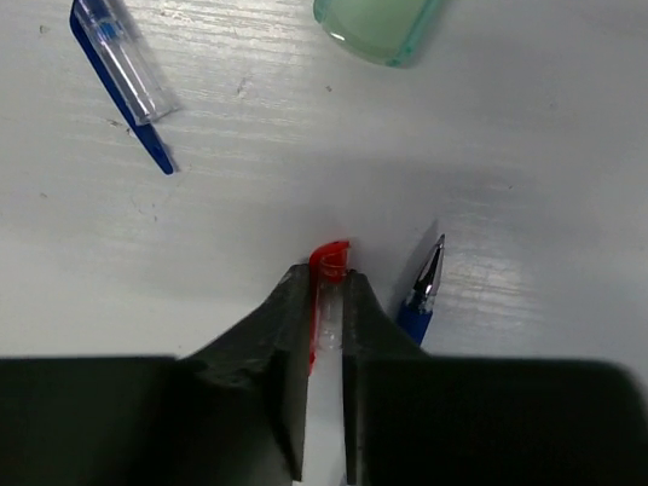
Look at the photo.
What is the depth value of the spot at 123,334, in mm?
165 mm
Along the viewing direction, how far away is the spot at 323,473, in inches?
7.2 in
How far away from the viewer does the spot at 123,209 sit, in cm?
14.7 cm
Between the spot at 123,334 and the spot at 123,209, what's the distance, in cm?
4.5 cm
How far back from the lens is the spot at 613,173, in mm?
134 mm
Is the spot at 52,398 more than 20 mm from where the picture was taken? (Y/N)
Y
